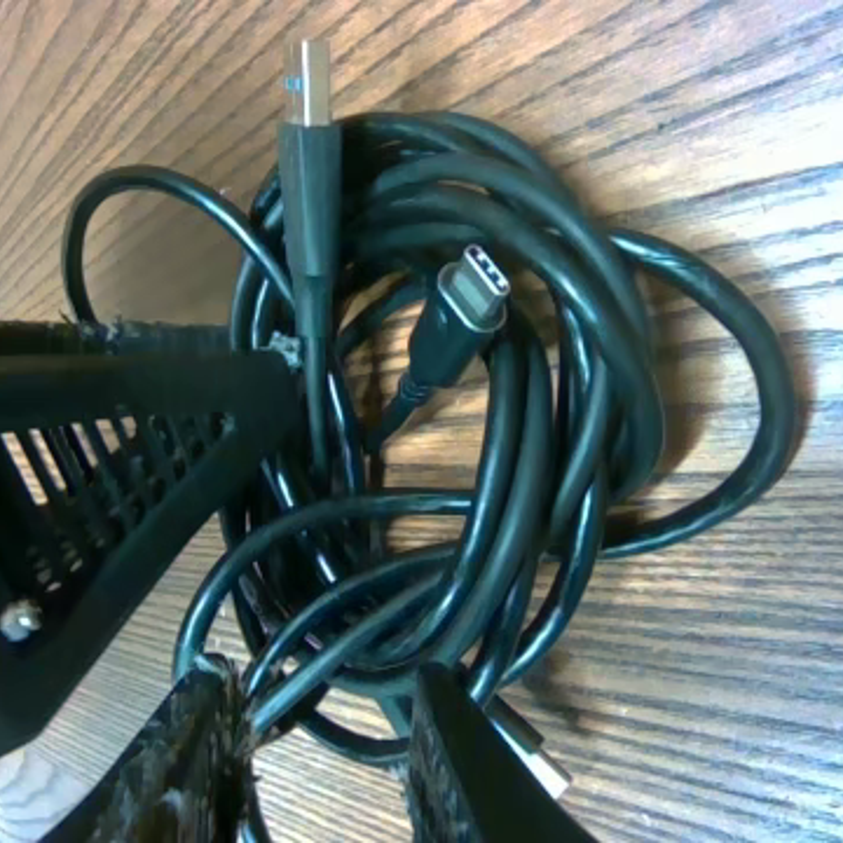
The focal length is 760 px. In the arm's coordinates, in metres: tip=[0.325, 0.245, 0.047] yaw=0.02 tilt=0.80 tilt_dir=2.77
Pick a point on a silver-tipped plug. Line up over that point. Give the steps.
Silver-tipped plug: at (305, 78)
Going straight down, the gripper lands at: (483, 619)
Offset right in the picture ≈ -0.033 m
Offset up in the picture ≈ 0.085 m
Picture right, in the arm's axes = (cos(yaw), sin(yaw)) = (cos(0.02), sin(0.02)) = (1.000, 0.020)
Picture up, in the arm's axes = (-sin(yaw), cos(yaw)) = (-0.020, 1.000)
Move = offset right × picture right + offset up × picture up = -0.033 × (1.000, 0.020) + 0.085 × (-0.020, 1.000) = (-0.035, 0.084) m
Target = tip + move = (0.325, 0.245) + (-0.035, 0.084) = (0.290, 0.329) m
Length of the move = √((-0.035)² + 0.084²) = 0.091 m
Lined up before the move (within 0.02 m)? 0.091 ≥ 0.02, so no
